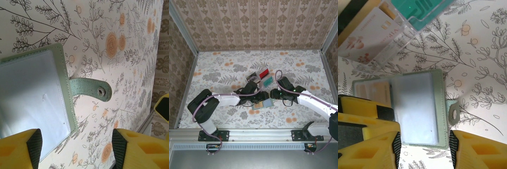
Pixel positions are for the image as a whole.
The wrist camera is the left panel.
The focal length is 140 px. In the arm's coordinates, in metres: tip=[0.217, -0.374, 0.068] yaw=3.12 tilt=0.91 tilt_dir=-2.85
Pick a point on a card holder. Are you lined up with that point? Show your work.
Card holder: pixel (31, 95)
Where the gripper would land if lowered vertically: (36, 117)
Gap right in the image ≈ -0.002 m
Gap up in the image ≈ 0.021 m
Image right, in the arm's axes = (cos(yaw), sin(yaw)) = (cos(3.12), sin(3.12)) = (-1.000, 0.022)
Image up, in the arm's axes = (-sin(yaw), cos(yaw)) = (-0.022, -1.000)
Move = gap right × image right + gap up × image up = -0.002 × (-1.000, 0.022) + 0.021 × (-0.022, -1.000) = (0.002, -0.021) m
Goal = tip + move = (0.217, -0.374) + (0.002, -0.021) = (0.219, -0.395) m
Length of the move = √(0.002² + (-0.021)²) = 0.021 m
Lined up (within 0.02 m)? 0.021 ≥ 0.02, so no
